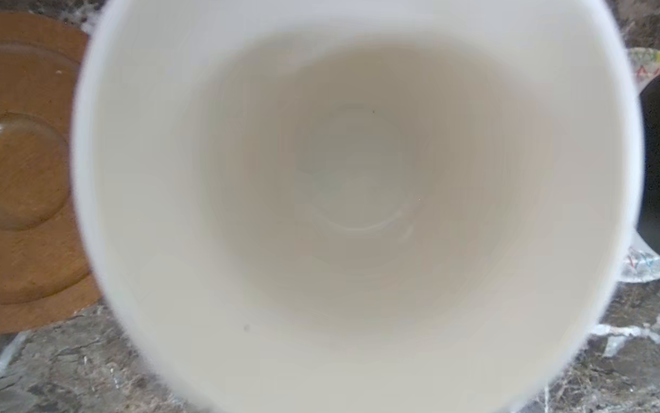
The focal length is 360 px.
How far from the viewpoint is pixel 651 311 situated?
160 millimetres

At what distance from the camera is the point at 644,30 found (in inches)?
5.83

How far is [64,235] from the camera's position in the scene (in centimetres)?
15.9

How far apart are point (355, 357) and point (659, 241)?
116 millimetres

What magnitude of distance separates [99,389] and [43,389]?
2.0cm

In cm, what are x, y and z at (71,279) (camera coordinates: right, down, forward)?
(-9.4, 2.4, 15.9)

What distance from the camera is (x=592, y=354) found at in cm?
16.3

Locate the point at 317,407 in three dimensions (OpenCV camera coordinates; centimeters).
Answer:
(-0.1, 2.8, 6.0)

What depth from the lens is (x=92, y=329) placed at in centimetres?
17.0

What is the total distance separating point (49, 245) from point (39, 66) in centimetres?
6.2

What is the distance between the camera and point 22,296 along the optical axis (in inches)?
6.31

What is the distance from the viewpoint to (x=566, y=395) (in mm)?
165

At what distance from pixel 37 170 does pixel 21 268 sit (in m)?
0.034

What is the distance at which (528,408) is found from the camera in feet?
0.543

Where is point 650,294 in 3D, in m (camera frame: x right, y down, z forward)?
(0.158, 0.041, 0.159)

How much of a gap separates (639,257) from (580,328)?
14.7 centimetres

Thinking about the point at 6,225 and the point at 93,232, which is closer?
the point at 93,232

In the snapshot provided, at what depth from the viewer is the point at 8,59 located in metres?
0.152

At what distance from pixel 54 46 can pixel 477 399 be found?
17.7cm

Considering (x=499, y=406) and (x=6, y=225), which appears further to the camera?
(x=6, y=225)
